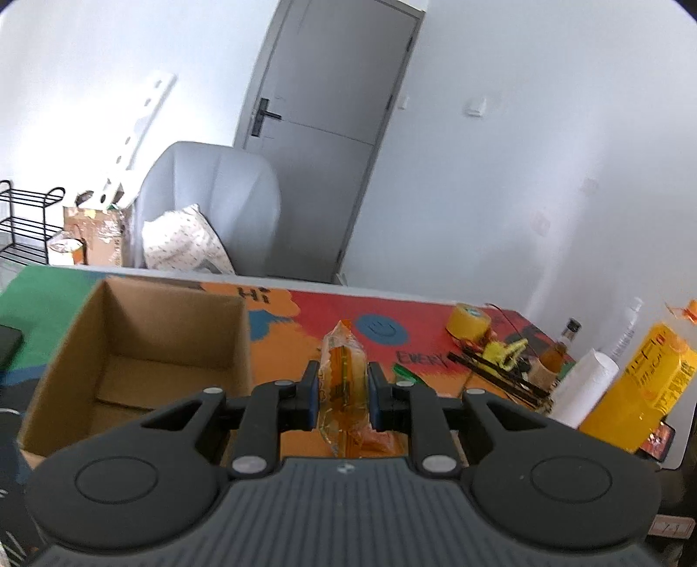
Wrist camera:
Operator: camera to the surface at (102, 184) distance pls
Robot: 132.6 centimeters.
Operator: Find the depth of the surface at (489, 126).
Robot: 105.0 centimeters.
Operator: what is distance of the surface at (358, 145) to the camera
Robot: 186.0 centimeters.
